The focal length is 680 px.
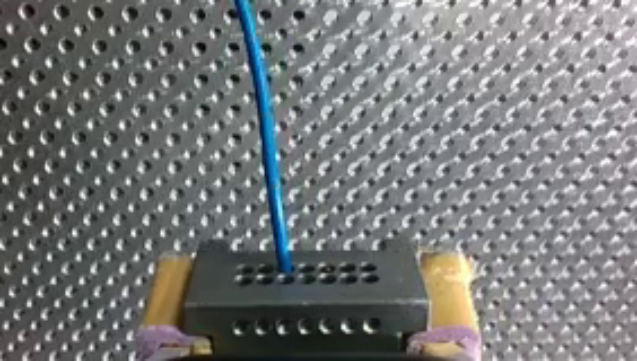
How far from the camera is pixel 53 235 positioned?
1.539 ft

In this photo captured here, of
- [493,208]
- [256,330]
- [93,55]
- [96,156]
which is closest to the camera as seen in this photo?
[256,330]

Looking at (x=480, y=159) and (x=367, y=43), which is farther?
(x=480, y=159)

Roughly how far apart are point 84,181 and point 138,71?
0.088m

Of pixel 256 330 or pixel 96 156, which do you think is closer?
pixel 256 330

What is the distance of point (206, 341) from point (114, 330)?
1.390 feet

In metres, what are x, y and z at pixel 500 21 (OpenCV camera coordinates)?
(0.110, -0.097, 0.417)

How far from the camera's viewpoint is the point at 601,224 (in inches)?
19.05

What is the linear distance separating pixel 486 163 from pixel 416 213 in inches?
2.28

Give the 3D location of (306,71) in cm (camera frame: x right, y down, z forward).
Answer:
(-0.8, -6.8, 42.4)

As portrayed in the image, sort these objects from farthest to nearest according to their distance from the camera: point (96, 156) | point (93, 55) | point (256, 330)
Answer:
point (96, 156) > point (93, 55) > point (256, 330)

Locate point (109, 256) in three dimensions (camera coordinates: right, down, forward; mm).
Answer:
(-148, 54, 479)

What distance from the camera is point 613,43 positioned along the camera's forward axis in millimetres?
425

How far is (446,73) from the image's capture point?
0.429 meters

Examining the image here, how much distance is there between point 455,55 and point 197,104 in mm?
165

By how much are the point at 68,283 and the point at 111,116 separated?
0.446ft

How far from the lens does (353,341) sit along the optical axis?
114mm

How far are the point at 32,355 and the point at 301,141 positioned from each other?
270 millimetres

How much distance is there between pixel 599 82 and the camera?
436mm

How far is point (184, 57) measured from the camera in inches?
16.40

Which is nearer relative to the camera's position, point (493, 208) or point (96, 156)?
point (96, 156)

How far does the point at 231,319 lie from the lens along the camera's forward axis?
4.40 inches

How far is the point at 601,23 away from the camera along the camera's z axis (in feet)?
1.377
